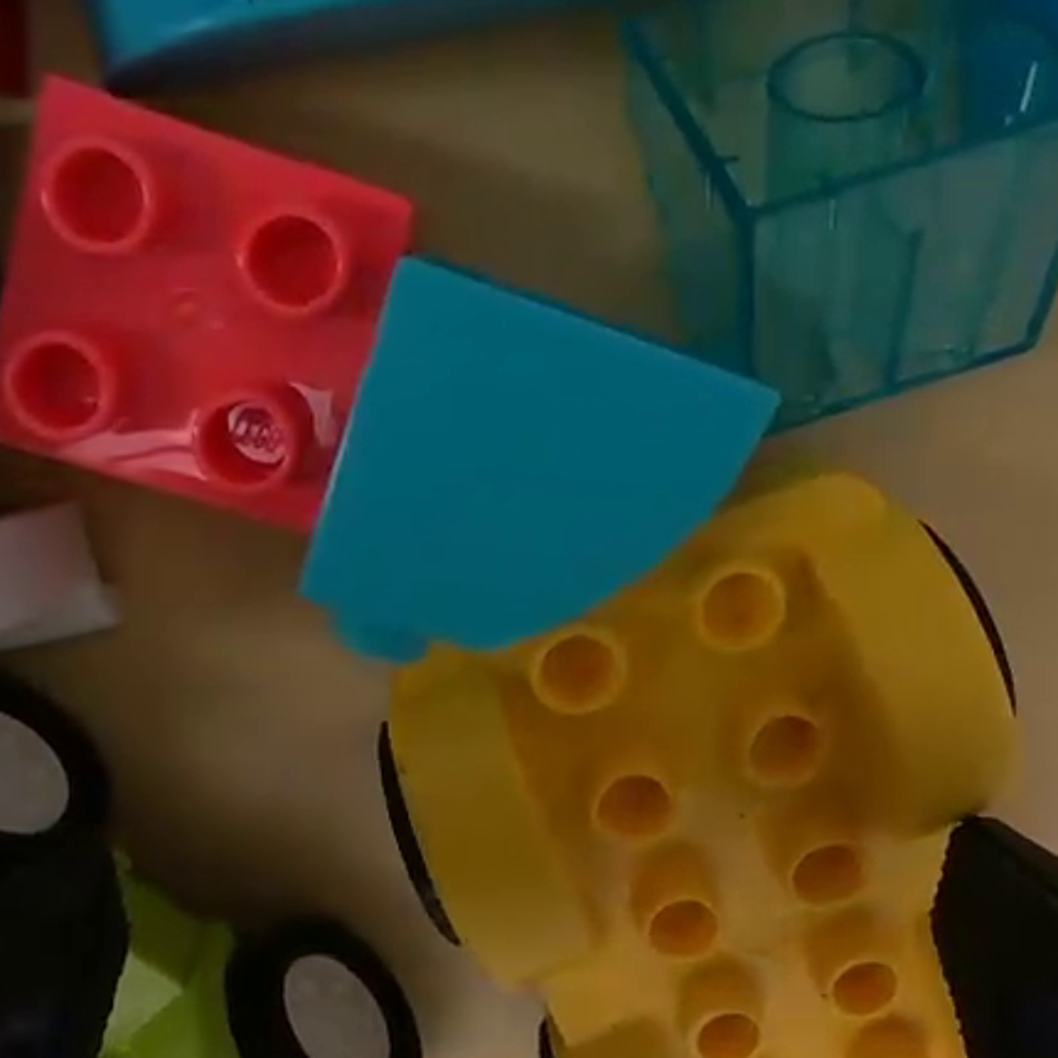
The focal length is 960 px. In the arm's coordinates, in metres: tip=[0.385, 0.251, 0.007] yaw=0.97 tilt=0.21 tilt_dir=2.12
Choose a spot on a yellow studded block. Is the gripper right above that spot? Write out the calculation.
Yellow studded block: at (687, 800)
Spot straight below the gripper: (528, 870)
Error right in the picture ≈ 0.018 m
Error up in the picture ≈ 0.004 m
Picture right, in the arm's axes = (cos(yaw), sin(yaw)) = (cos(0.97), sin(0.97)) = (0.565, 0.825)
Picture up, in the arm's axes = (-sin(yaw), cos(yaw)) = (-0.825, 0.565)
Move = error right · picture right + error up · picture up = 0.018 · (0.565, 0.825) + 0.004 · (-0.825, 0.565) = (0.007, 0.017) m
Goal = tip + move = (0.385, 0.251) + (0.007, 0.017) = (0.392, 0.268) m
Distance to move = √(0.007² + 0.017²) = 0.018 m
Lined up (within 0.02 m)? 0.018 < 0.02, so yes
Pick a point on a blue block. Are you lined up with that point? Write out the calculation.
Blue block: at (535, 451)
Spot straight below the gripper: (528, 870)
Error right in the picture ≈ 0.001 m
Error up in the picture ≈ 0.043 m
Picture right, in the arm's axes = (cos(yaw), sin(yaw)) = (cos(0.97), sin(0.97)) = (0.565, 0.825)
Picture up, in the arm's axes = (-sin(yaw), cos(yaw)) = (-0.825, 0.565)
Move = error right · picture right + error up · picture up = 0.001 · (0.565, 0.825) + 0.043 · (-0.825, 0.565) = (-0.035, 0.025) m
Goal = tip + move = (0.385, 0.251) + (-0.035, 0.025) = (0.350, 0.276) m
Distance to move = √((-0.035)² + 0.025²) = 0.043 m
Lined up (within 0.02 m)? 0.043 ≥ 0.02, so no
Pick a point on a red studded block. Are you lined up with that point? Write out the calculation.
Red studded block: at (195, 276)
Spot straight below the gripper: (528, 870)
Error right in the picture ≈ -0.029 m
Error up in the picture ≈ 0.058 m
Picture right, in the arm's axes = (cos(yaw), sin(yaw)) = (cos(0.97), sin(0.97)) = (0.565, 0.825)
Picture up, in the arm's axes = (-sin(yaw), cos(yaw)) = (-0.825, 0.565)
Move = error right · picture right + error up · picture up = -0.029 · (0.565, 0.825) + 0.058 · (-0.825, 0.565) = (-0.064, 0.009) m
Goal = tip + move = (0.385, 0.251) + (-0.064, 0.009) = (0.321, 0.260) m
Distance to move = √((-0.064)² + 0.009²) = 0.065 m
Lined up (within 0.02 m)? 0.065 ≥ 0.02, so no
